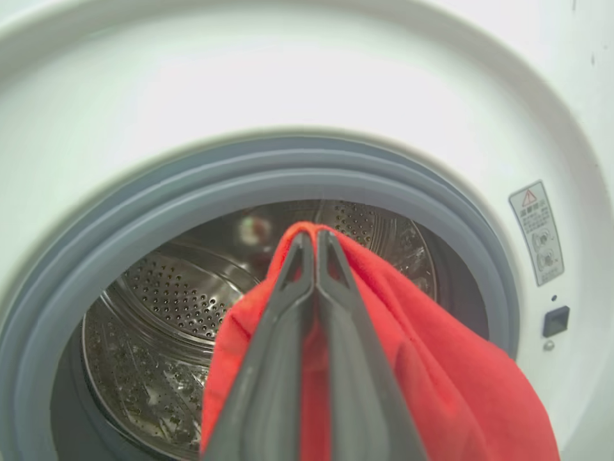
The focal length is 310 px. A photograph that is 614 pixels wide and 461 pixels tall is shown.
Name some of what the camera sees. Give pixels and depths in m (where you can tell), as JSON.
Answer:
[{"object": "grey door ring", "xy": [234, 186]}, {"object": "washing machine", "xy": [298, 77], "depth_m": 0.142}, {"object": "red garment", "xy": [426, 358]}, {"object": "perforated steel drum", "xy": [170, 294]}]

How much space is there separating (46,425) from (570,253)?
35.0cm

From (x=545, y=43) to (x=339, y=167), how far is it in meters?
0.119

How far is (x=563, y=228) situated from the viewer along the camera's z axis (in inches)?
8.14

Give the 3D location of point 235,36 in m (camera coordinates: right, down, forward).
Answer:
(-0.030, -0.081, 0.130)

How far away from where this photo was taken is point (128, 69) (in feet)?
0.422

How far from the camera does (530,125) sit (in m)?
0.171

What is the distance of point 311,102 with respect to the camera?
147 millimetres

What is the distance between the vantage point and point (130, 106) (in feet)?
0.439

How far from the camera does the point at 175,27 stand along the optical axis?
12.4 centimetres

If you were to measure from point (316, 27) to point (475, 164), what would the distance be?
11.4 cm

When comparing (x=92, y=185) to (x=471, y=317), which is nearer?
(x=92, y=185)

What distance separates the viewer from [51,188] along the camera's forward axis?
0.139m

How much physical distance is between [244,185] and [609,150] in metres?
0.212

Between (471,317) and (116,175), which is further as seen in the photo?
(471,317)

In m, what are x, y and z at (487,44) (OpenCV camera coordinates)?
(0.086, -0.089, 0.142)

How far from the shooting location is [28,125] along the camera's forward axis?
0.129 metres
